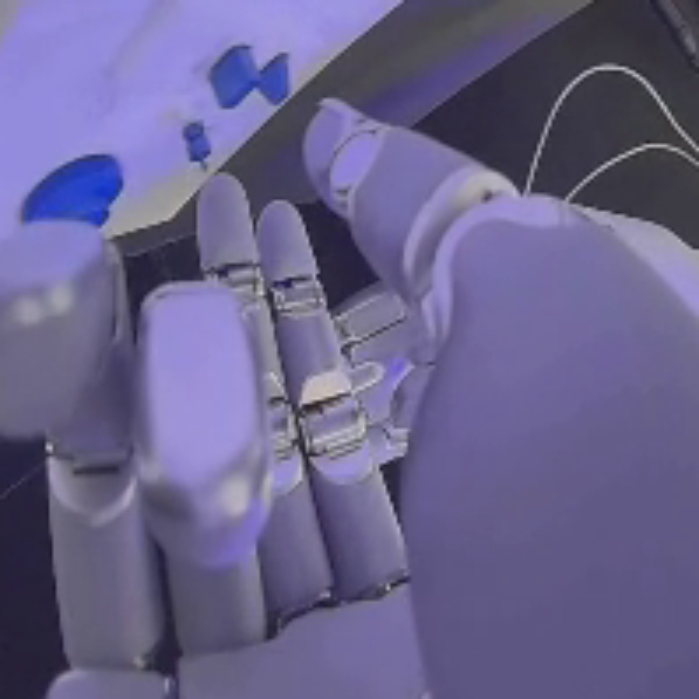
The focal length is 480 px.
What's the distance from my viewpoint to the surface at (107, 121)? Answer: 0.21 m
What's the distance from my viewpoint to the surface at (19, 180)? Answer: 0.20 m
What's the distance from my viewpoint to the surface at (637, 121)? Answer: 0.59 m
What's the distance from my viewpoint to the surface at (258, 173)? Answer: 0.46 m
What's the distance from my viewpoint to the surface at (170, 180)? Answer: 0.34 m
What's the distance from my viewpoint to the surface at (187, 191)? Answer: 0.38 m
